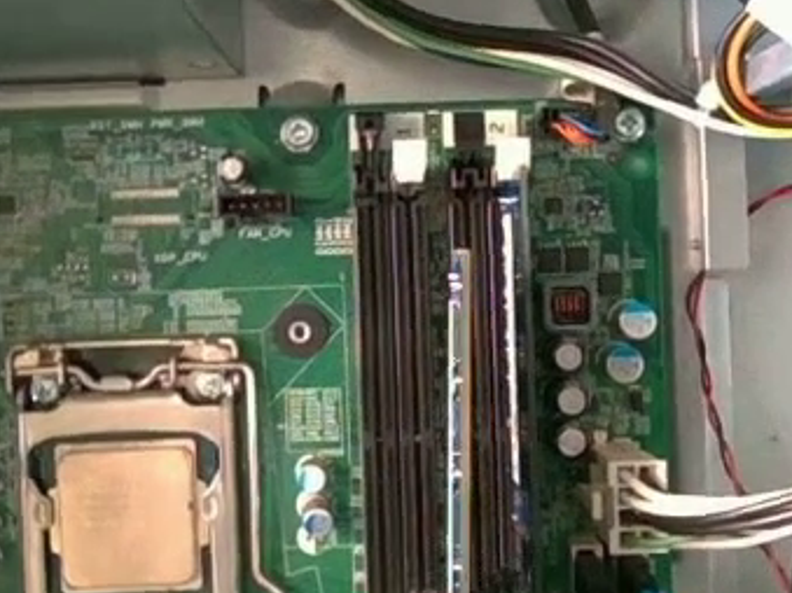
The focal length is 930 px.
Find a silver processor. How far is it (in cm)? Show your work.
Pixel: (127, 517)
Edges: (52, 517), (202, 517)
Apparent size = 202 - 52 = 150 px
Real size ≈ 3.2 cm
Depth = focal length * real size / apparent size = 930 * 3.2 / 150 = 19.8 cm
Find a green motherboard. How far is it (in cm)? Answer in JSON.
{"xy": [10, 257], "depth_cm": 20.6}
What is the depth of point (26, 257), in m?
0.206
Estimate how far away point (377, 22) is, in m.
0.200
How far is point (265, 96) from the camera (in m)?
0.217
